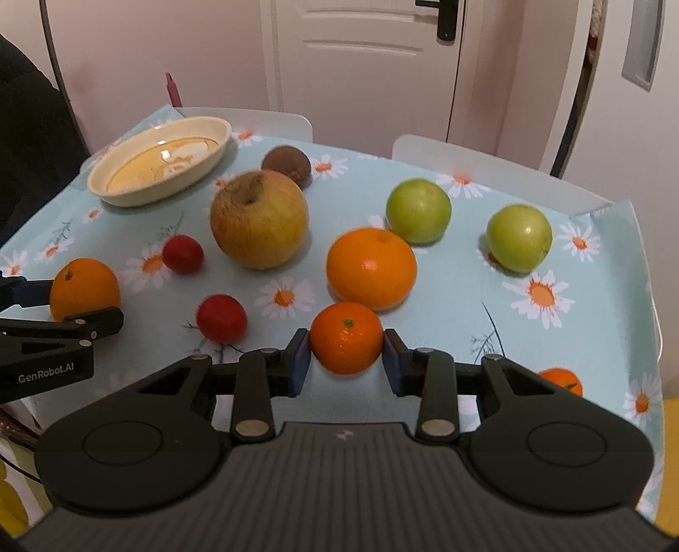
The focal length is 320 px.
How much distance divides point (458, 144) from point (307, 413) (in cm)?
119.5

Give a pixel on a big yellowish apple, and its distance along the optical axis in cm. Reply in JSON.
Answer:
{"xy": [259, 218], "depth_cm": 19.6}

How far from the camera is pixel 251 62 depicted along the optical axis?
1.104m

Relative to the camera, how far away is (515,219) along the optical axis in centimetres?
21.3

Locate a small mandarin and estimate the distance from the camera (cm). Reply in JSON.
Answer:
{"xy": [346, 343], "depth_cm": 12.6}

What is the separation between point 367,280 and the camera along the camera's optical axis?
0.186 meters

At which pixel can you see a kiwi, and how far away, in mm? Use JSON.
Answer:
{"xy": [286, 164], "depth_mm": 290}

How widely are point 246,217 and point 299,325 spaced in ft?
0.257

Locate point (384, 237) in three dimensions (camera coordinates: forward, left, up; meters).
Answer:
(0.198, -0.026, 0.016)

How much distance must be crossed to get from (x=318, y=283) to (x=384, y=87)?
1.114 m

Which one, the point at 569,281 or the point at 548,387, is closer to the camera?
the point at 548,387

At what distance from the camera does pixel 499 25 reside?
0.728m

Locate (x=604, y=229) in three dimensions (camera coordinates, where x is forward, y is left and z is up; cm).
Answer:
(24.4, -27.0, 3.4)

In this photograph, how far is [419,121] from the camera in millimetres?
1125

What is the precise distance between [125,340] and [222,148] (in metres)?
0.232

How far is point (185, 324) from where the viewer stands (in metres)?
0.200

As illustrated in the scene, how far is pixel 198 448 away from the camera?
47mm

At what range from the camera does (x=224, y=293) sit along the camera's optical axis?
220 mm

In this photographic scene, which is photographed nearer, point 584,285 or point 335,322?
point 335,322

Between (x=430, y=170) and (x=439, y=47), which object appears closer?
(x=430, y=170)
